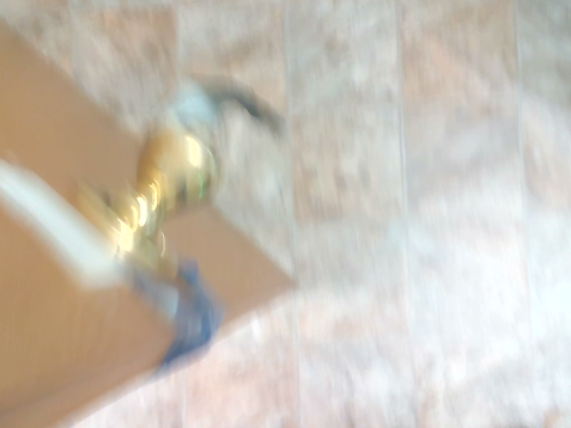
[request] Tell me the distance between the camera and the point at column 248, row 352. Give it in cm. Answer in JSON.
[reply] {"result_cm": 123}
[request] how far away is the point at column 333, row 133 from the camera in this shot
Give it in cm. Answer in JSON.
[reply] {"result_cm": 125}
[request] Range to the point at column 541, row 399? Give it in cm. Answer in JSON.
[reply] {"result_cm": 121}
[request] What's the depth to the point at column 524, row 47? Give it in cm. Answer in JSON.
[reply] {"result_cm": 125}
